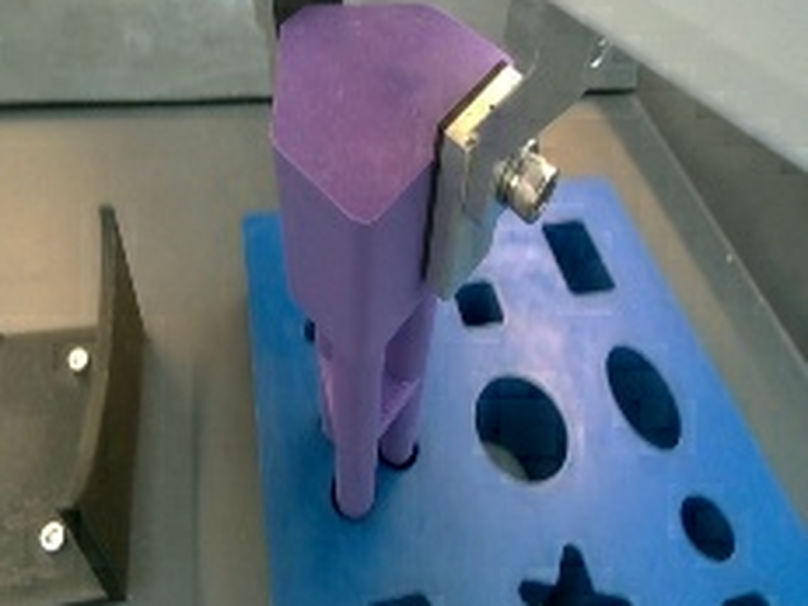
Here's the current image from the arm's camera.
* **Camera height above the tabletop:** 27 cm.
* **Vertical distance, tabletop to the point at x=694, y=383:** 5 cm.
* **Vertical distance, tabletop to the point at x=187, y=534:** 0 cm.
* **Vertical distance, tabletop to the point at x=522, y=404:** 4 cm.
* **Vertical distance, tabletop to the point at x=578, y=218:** 5 cm.
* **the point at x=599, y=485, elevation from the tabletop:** 5 cm.
